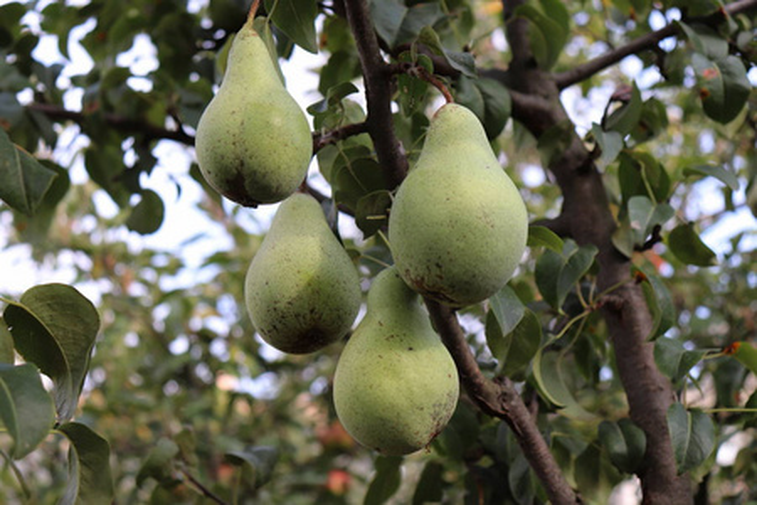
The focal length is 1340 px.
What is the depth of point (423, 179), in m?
0.698
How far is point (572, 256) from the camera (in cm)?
92.4
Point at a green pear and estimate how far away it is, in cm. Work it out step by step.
Position in the image: (456, 216)
Edge pixels: (456, 105), (458, 305)
Apparent size = √((458 − 456)² + (305 − 105)²) = 200 px
Physical size ≈ 10.2 cm
Distance = focal length × physical size / apparent size = 1340 × 10.2 / 200 = 68.3 cm
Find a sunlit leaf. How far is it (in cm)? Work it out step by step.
Position in the image: (722, 86)
Edge pixels: (714, 59), (732, 118)
Apparent size = √((732 − 714)² + (118 − 59)²) = 62 px
Physical size ≈ 4.6 cm
Distance = focal length × physical size / apparent size = 1340 × 4.6 / 62 = 99.4 cm
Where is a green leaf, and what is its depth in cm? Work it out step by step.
Position in the image: (690, 436)
Edge pixels: (680, 404), (695, 467)
Apparent size = √((695 − 680)² + (467 − 404)²) = 65 px
Physical size ≈ 4.0 cm
Distance = focal length × physical size / apparent size = 1340 × 4.0 / 65 = 82.5 cm
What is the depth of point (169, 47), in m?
1.190
